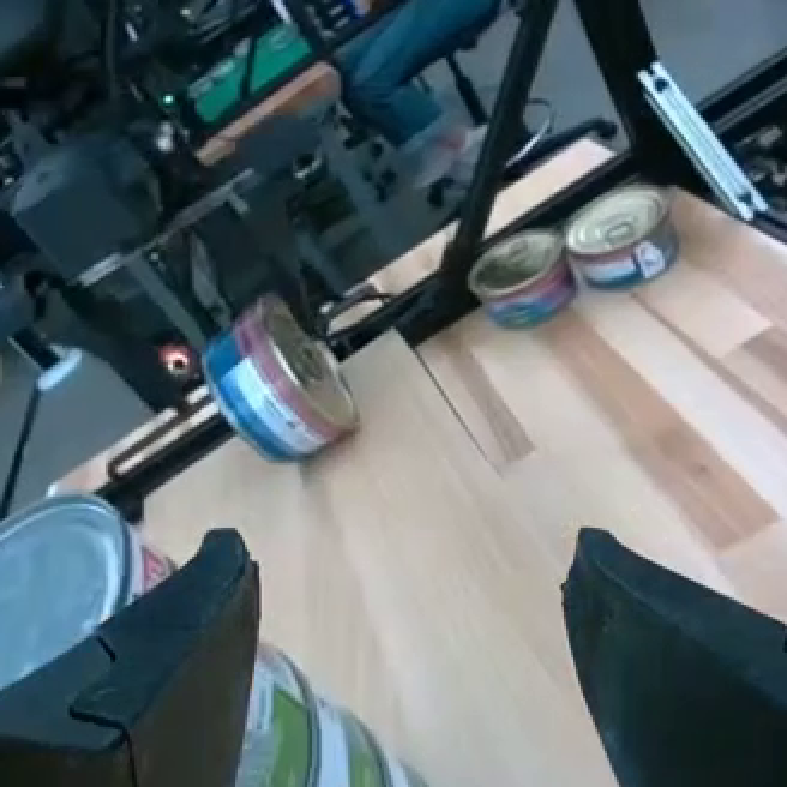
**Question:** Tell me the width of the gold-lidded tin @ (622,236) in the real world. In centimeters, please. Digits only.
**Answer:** 8.3

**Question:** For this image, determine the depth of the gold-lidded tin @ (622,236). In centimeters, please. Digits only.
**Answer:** 61.1

